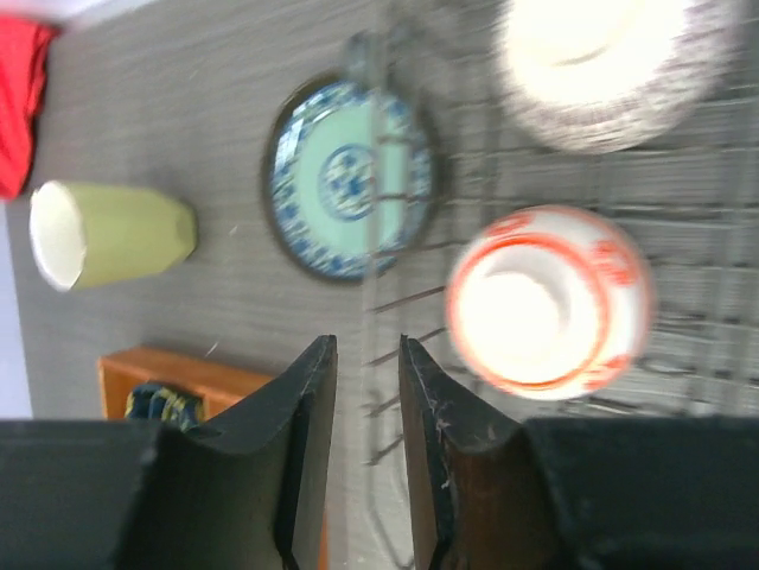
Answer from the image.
For alignment with the bowl @ (549,296), what lateral step should the arm take?

84 mm right.

What depth does the camera see the bowl @ (549,296) at?

Around 216 mm.

